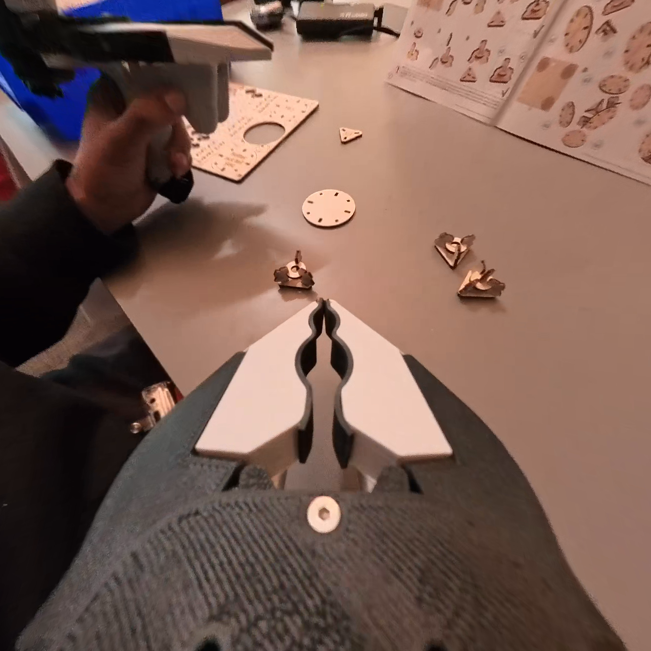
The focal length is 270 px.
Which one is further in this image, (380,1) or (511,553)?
(380,1)

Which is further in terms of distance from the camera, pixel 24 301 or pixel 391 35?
pixel 391 35

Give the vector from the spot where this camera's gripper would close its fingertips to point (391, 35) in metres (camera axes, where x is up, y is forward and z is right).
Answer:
(0.485, 0.318, 0.113)

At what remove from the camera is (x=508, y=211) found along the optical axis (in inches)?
10.40

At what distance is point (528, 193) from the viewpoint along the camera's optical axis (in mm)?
274

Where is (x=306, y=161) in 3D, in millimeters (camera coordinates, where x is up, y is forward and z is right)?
(191, 318, -22)

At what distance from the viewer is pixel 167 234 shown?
273 mm

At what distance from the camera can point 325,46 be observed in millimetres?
465

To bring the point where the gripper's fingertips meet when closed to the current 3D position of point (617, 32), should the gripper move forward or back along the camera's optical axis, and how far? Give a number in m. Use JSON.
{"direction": "forward", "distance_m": 0.091}

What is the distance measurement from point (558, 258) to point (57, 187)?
1.364 ft

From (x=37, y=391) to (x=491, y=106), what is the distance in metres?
0.529

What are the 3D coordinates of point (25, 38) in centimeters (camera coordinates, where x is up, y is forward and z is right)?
(18.0, 17.1, -18.8)

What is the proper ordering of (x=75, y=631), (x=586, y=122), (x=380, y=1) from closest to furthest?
(x=75, y=631), (x=586, y=122), (x=380, y=1)

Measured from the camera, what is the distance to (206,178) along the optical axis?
0.312m

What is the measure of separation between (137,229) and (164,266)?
0.065 meters

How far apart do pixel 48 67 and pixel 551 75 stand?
1.465 ft

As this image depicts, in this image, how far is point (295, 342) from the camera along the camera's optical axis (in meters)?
0.099

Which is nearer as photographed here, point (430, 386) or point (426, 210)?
point (430, 386)

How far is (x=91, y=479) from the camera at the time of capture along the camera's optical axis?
194 millimetres

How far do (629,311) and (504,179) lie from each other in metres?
0.168

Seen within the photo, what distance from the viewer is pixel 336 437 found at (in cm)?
8.2

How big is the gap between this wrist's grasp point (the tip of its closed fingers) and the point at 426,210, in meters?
0.183

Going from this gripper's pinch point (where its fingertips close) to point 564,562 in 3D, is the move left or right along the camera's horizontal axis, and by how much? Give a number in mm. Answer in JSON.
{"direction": "right", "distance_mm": 42}

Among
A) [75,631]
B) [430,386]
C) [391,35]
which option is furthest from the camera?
[391,35]

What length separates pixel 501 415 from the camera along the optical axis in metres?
0.178

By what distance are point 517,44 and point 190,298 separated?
0.423m

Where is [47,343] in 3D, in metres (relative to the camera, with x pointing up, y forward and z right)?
(-0.019, 0.276, -0.281)
